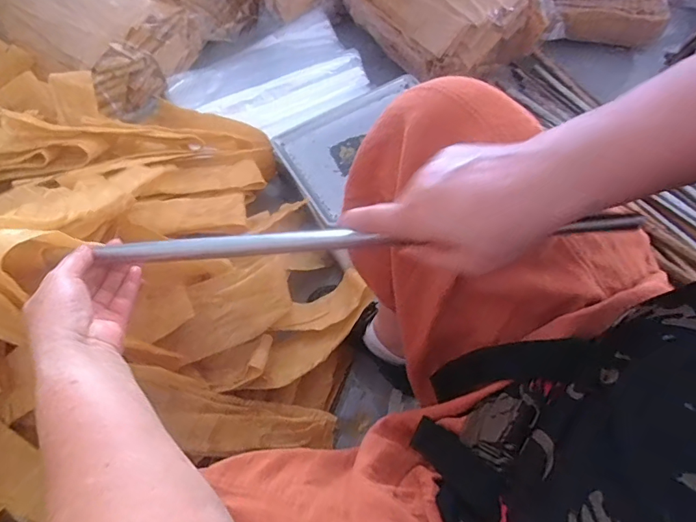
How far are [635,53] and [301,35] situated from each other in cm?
80.6

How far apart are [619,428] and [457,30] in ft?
2.825

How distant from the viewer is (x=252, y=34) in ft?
3.806

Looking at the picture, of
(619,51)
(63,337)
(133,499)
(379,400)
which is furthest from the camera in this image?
(619,51)

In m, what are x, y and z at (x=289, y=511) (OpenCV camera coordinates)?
(-0.044, 0.183, 0.339)

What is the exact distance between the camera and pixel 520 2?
0.923 m

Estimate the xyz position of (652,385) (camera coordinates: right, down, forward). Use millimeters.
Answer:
(157, 64, 245)

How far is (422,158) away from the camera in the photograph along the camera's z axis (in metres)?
0.424

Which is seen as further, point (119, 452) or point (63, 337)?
point (63, 337)

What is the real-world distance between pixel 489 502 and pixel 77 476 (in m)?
0.272

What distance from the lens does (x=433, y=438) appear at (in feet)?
1.424

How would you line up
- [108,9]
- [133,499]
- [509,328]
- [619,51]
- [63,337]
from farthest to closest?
[619,51]
[108,9]
[509,328]
[63,337]
[133,499]

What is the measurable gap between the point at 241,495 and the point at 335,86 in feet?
3.084

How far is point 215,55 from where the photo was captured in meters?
1.149

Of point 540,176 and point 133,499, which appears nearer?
point 133,499

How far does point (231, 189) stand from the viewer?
81.6 centimetres

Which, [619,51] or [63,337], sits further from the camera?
[619,51]

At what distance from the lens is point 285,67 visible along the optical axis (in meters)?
1.163

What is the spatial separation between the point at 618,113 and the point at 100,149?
795 millimetres

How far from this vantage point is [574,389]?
0.909 feet

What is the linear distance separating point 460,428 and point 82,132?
2.496ft

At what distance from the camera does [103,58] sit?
0.951 meters

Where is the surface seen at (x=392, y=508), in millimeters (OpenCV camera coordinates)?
(34, 192, 363)
